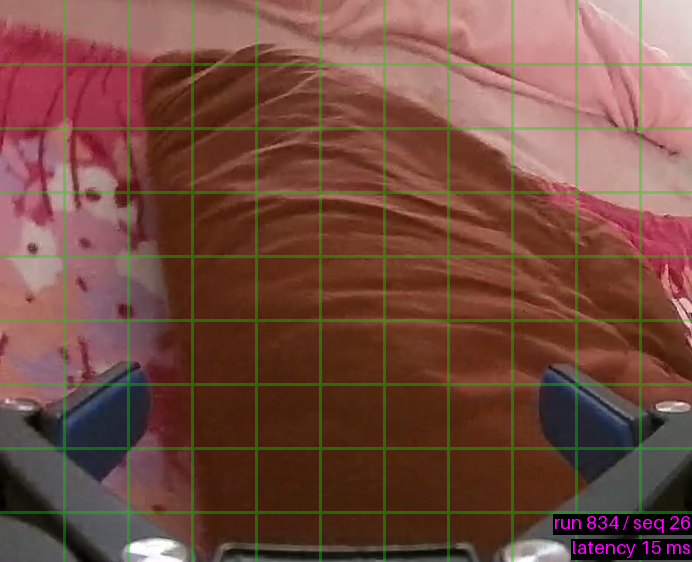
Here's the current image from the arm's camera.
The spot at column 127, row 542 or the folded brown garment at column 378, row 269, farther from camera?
folded brown garment at column 378, row 269
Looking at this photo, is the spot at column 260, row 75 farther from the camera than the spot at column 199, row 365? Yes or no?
yes
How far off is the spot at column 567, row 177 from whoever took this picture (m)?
0.756
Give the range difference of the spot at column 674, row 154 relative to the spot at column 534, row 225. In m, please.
0.723
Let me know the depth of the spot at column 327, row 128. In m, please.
0.303
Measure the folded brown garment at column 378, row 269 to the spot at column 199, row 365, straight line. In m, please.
0.079
